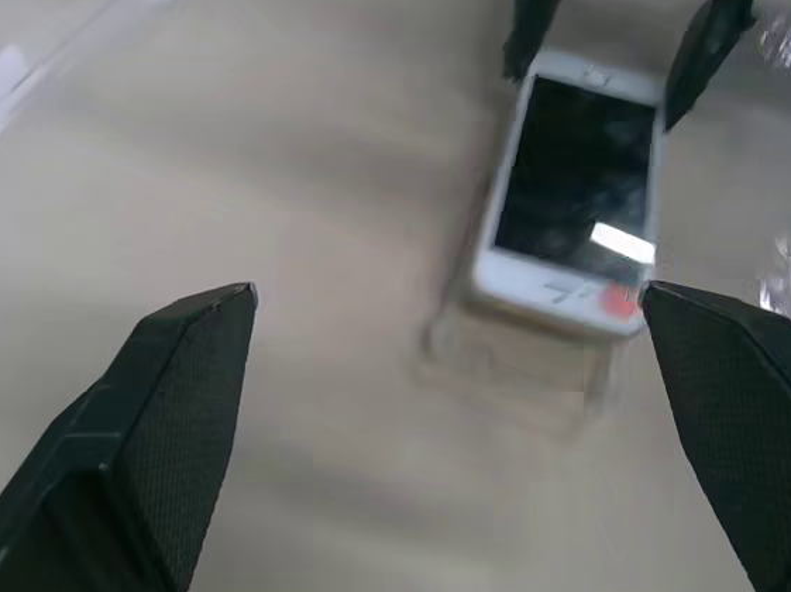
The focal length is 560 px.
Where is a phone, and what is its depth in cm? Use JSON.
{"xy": [567, 250], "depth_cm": 18.7}
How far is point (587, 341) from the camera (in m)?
0.175
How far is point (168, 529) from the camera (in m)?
0.066
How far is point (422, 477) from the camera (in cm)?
14.9
